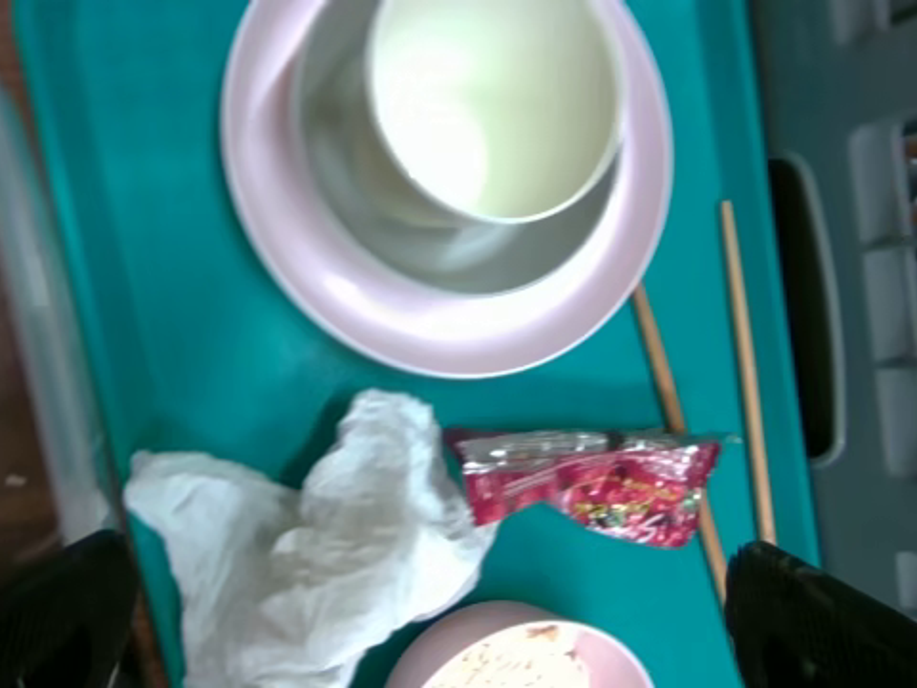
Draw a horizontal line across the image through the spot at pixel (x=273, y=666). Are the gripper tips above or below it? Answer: Above.
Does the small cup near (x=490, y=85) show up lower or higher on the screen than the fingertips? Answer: Higher.
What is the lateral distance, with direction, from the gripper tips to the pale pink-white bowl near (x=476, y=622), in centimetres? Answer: Right by 2 centimetres.
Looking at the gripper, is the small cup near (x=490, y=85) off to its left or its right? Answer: Right.
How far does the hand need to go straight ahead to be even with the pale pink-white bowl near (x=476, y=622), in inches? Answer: 4 inches.
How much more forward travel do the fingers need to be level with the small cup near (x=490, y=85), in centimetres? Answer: 11 centimetres.
